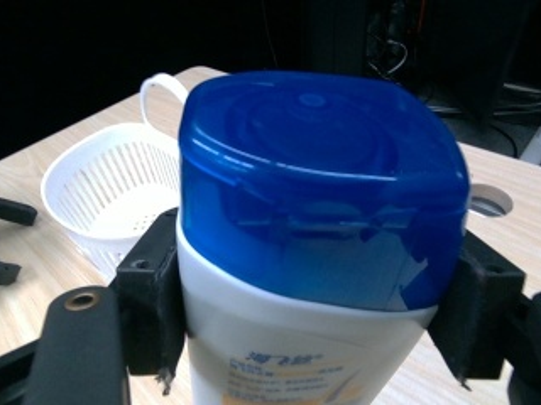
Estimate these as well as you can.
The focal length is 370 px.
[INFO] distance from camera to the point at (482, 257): 0.07 meters
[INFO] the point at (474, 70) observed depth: 1.38 meters
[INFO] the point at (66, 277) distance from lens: 0.35 meters
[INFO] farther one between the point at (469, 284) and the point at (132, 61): The point at (132, 61)
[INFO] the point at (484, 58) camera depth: 1.30 meters
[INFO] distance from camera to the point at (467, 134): 1.56 meters
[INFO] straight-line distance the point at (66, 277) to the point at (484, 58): 1.47 meters
